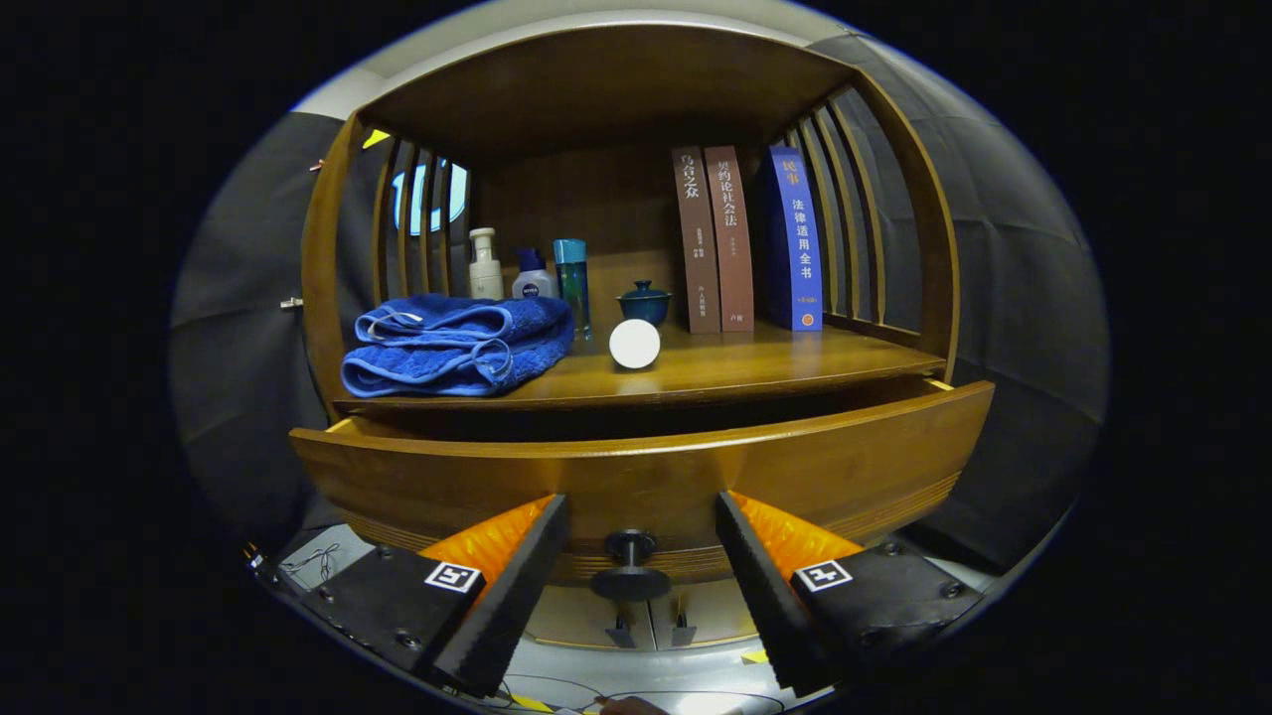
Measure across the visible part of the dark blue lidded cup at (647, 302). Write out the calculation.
True size ≈ 6.3 cm
Edges: (619, 296), (668, 307)
Apparent size = sqrt((668 - 619)^2 + (307 - 296)^2) = 50 px
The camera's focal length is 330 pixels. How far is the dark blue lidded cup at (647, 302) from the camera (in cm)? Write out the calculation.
Depth = focal length * true size / apparent size = 330 * 6.3 / 50 = 41.6 cm
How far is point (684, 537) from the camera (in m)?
0.147
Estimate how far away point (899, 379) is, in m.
0.196
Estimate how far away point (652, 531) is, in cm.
14.5
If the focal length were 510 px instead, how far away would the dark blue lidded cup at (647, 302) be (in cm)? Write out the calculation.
Depth = focal length * true size / apparent size = 510 * 6.3 / 50 = 64.3 cm
